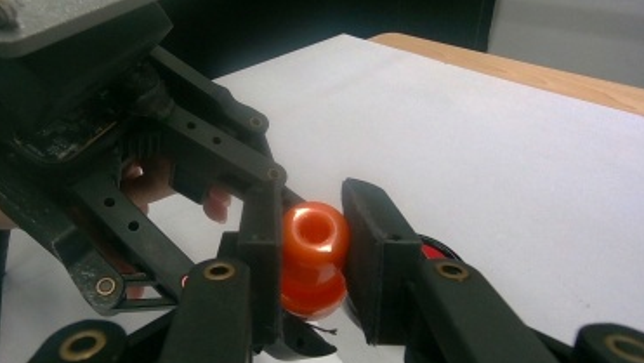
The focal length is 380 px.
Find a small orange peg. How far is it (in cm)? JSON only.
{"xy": [313, 223], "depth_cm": 9.5}
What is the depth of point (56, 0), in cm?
6.7
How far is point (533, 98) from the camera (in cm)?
36.4
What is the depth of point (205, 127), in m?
0.13
